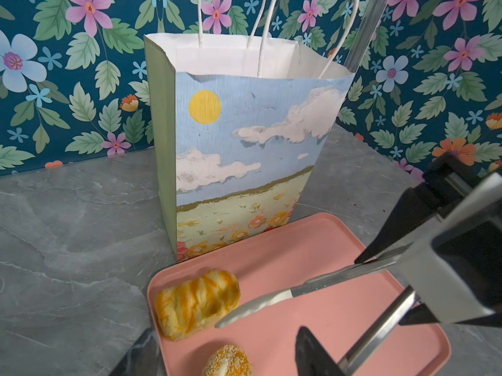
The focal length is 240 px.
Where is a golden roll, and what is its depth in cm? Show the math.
Pixel: (193, 304)
Edge pixels: (158, 320), (238, 287)
Size in pixels = √((238 − 158)² + (320 − 287)²) = 87 px
True size ≈ 10.6 cm
Depth = focal length × true size / size in pixels = 240 × 10.6 / 87 = 29.2 cm
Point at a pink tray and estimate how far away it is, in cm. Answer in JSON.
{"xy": [305, 249], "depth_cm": 43.2}
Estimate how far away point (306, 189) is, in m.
0.55
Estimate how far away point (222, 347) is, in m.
0.31
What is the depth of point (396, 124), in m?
0.71
